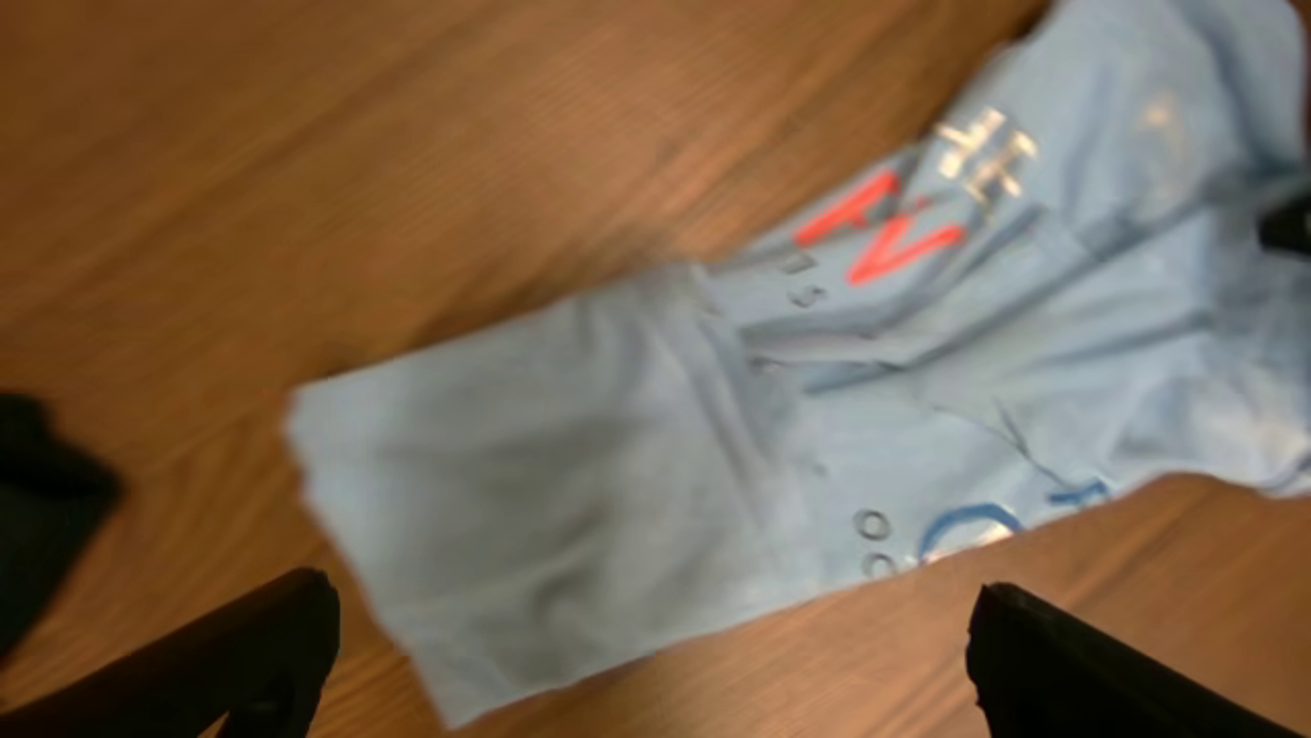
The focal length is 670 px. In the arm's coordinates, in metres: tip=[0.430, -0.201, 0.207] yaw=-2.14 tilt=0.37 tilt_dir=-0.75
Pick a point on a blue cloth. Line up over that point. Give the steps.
Blue cloth: at (1004, 339)
Spot straight below the gripper: (624, 410)
Offset right in the image ≈ 0.171 m
Offset up in the image ≈ 0.031 m
Image right, in the arm's axes = (cos(yaw), sin(yaw)) = (cos(-2.14), sin(-2.14)) = (-0.539, -0.842)
Image up, in the arm's axes = (-sin(yaw), cos(yaw)) = (0.842, -0.539)
Move = offset right × image right + offset up × image up = 0.171 × (-0.539, -0.842) + 0.031 × (0.842, -0.539) = (-0.066, -0.161) m
New position = tip + move = (0.430, -0.201) + (-0.066, -0.161) = (0.364, -0.362) m
Length of the move = √((-0.066)² + (-0.161)²) = 0.174 m
Already lined up (within 0.02 m)? 0.174 ≥ 0.02, so no
